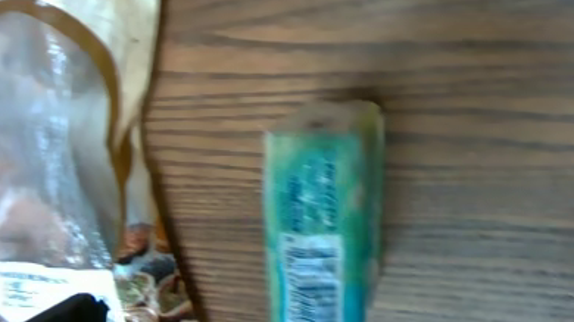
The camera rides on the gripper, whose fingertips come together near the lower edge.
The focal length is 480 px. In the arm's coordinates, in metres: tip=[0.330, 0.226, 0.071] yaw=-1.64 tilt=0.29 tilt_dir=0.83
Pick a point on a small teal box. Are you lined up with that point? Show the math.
Small teal box: pixel (318, 237)
Going straight down, the gripper lands at: (408, 191)
Error right in the picture ≈ -0.016 m
Error up in the picture ≈ 0.005 m (as if seen from straight overhead; perspective puts the point's pixel below the landing spot)
Picture right, in the arm's axes = (cos(yaw), sin(yaw)) = (cos(-1.64), sin(-1.64)) = (-0.069, -0.998)
Picture up, in the arm's axes = (-sin(yaw), cos(yaw)) = (0.998, -0.069)
Move = error right × picture right + error up × picture up = -0.016 × (-0.069, -0.998) + 0.005 × (0.998, -0.069) = (0.006, 0.016) m
New position = tip + move = (0.330, 0.226) + (0.006, 0.016) = (0.336, 0.242) m
Distance to move = √(0.006² + 0.016²) = 0.017 m
Lined up (within 0.02 m)? 0.017 < 0.02, so yes
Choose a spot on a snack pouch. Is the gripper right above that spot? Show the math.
Snack pouch: pixel (24, 103)
Going straight down, the gripper lands at: (408, 191)
Error right in the picture ≈ -0.131 m
Error up in the picture ≈ 0.031 m
Picture right, in the arm's axes = (cos(yaw), sin(yaw)) = (cos(-1.64), sin(-1.64)) = (-0.069, -0.998)
Picture up, in the arm's axes = (-sin(yaw), cos(yaw)) = (0.998, -0.069)
Move = error right × picture right + error up × picture up = -0.131 × (-0.069, -0.998) + 0.031 × (0.998, -0.069) = (0.040, 0.129) m
New position = tip + move = (0.330, 0.226) + (0.040, 0.129) = (0.370, 0.355) m
Distance to move = √(0.040² + 0.129²) = 0.135 m
Lined up (within 0.02 m)? 0.135 ≥ 0.02, so no
